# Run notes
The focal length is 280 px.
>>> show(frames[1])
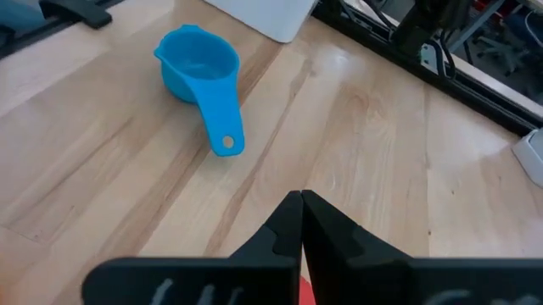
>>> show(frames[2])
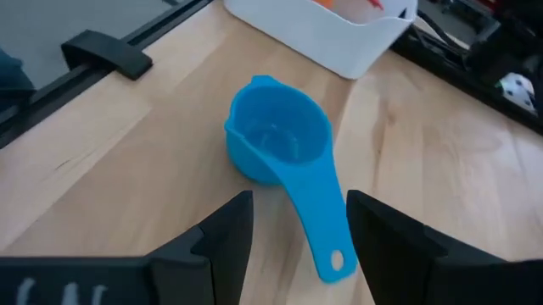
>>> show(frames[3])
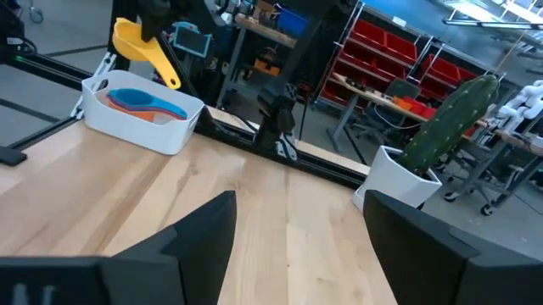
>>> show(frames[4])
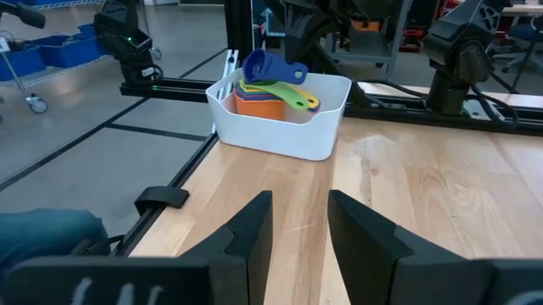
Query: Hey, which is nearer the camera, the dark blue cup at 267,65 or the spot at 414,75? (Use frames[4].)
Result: The dark blue cup at 267,65 is closer.
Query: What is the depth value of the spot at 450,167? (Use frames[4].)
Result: Depth: 35.9 cm.
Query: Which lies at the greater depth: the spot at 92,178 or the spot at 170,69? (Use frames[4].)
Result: That's the spot at 170,69.
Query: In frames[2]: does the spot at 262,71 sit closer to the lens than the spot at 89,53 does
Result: nope
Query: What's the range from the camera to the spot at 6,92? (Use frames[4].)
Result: About 275.5 cm.
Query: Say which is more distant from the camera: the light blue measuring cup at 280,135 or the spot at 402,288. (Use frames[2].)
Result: It's the light blue measuring cup at 280,135.
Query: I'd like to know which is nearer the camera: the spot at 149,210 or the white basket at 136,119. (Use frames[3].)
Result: Pretty sure it's the spot at 149,210.
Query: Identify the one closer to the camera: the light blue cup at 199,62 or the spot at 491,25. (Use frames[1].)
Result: The light blue cup at 199,62, it seems.
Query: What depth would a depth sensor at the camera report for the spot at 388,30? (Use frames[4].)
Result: That's 287.8 cm.
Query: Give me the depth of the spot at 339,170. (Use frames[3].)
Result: Maybe 69.6 cm.
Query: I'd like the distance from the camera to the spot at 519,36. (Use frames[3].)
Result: Approximately 408.1 cm.
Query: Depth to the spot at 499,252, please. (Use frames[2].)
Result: Depth: 23.5 cm.
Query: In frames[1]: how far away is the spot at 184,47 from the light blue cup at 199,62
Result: Best guess: 2.1 cm.
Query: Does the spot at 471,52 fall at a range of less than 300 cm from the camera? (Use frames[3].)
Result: nope
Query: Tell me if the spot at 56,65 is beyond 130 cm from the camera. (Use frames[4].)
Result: yep
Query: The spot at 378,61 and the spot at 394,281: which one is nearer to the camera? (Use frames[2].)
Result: It's the spot at 394,281.
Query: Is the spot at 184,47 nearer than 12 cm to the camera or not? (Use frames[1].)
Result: nope
